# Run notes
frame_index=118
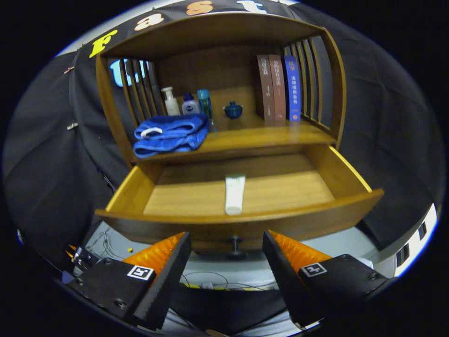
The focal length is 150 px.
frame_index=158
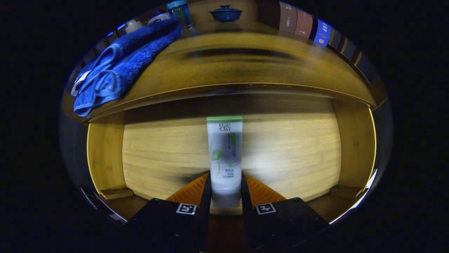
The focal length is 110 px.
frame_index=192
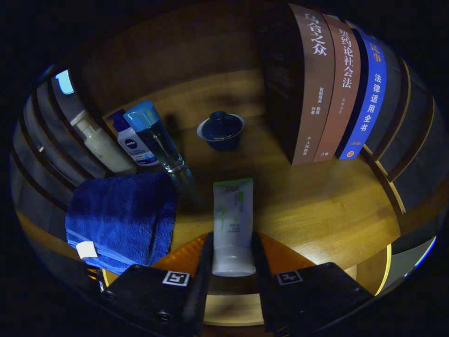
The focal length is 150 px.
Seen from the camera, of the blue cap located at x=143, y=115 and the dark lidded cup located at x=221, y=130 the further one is the dark lidded cup.
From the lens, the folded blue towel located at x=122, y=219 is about 5.8 in away.
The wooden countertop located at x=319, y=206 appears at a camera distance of 6.8 in.
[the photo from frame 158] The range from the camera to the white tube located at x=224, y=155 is 4.6 in.
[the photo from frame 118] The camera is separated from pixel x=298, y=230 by 7.6 in.
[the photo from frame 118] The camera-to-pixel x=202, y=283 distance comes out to 13.3 in.
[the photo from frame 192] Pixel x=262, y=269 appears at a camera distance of 2.8 in.
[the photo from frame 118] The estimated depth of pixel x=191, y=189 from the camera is 16.0 in.
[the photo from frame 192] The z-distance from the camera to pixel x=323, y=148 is 7.2 in.
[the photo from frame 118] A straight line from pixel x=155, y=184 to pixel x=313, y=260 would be 17.7 in long.
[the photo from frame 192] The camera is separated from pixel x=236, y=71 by 9.0 in.
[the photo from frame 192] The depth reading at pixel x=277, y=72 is 6.2 in.
